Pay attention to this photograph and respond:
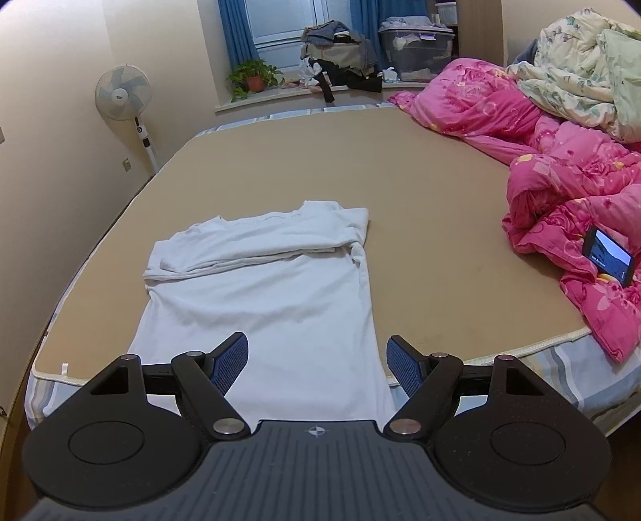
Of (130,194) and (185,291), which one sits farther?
(130,194)

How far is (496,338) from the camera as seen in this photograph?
0.396 m

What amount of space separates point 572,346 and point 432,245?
13.36 inches

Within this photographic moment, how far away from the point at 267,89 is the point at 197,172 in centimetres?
161.2

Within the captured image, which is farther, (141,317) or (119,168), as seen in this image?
(119,168)

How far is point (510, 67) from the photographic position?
0.933m

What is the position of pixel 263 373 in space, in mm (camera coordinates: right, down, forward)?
(-80, 146, 399)

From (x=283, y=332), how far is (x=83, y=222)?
1881 millimetres

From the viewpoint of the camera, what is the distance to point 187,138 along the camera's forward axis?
2107 mm

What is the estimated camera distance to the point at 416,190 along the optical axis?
75.4 cm

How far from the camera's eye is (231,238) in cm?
63.0

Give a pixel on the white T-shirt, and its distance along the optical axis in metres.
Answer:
(277,289), 0.515 metres

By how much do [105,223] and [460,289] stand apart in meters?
2.199

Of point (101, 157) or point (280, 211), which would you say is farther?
point (101, 157)

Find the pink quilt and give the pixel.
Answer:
(569,192)

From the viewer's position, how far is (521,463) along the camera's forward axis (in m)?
0.039

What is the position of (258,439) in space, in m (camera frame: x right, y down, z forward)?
(-0.012, 0.034, 0.053)

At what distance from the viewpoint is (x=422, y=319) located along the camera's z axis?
1.460 feet

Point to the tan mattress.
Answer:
[421, 200]

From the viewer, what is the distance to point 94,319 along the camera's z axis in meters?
0.518

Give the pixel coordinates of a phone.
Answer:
(609, 257)
